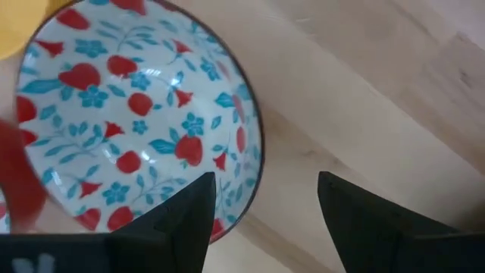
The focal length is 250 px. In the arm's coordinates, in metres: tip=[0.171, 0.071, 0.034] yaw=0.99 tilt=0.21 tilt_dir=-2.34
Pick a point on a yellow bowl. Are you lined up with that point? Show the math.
Yellow bowl: at (24, 14)
Going straight down, the gripper lands at: (277, 141)
Error right in the picture ≈ -0.163 m
Error up in the picture ≈ 0.077 m
Picture right, in the arm's axes = (cos(yaw), sin(yaw)) = (cos(0.99), sin(0.99)) = (0.549, 0.836)
Picture up, in the arm's axes = (-sin(yaw), cos(yaw)) = (-0.836, 0.549)
Move = error right · picture right + error up · picture up = -0.163 · (0.549, 0.836) + 0.077 · (-0.836, 0.549) = (-0.154, -0.094) m
Target = tip + move = (0.171, 0.071) + (-0.154, -0.094) = (0.017, -0.023) m
Distance to move = √((-0.154)² + (-0.094)²) = 0.180 m
Lined up (within 0.02 m)? 0.180 ≥ 0.02, so no
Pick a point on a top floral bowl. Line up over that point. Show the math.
Top floral bowl: at (139, 117)
Going straight down, the gripper lands at: (277, 141)
Error right in the picture ≈ -0.084 m
Error up in the picture ≈ 0.015 m
Picture right, in the arm's axes = (cos(yaw), sin(yaw)) = (cos(0.99), sin(0.99)) = (0.549, 0.836)
Picture up, in the arm's axes = (-sin(yaw), cos(yaw)) = (-0.836, 0.549)
Move = error right · picture right + error up · picture up = -0.084 · (0.549, 0.836) + 0.015 · (-0.836, 0.549) = (-0.059, -0.062) m
Target = tip + move = (0.171, 0.071) + (-0.059, -0.062) = (0.112, 0.009) m
Distance to move = √((-0.059)² + (-0.062)²) = 0.086 m
Lined up already (within 0.02 m)? 0.086 ≥ 0.02, so no
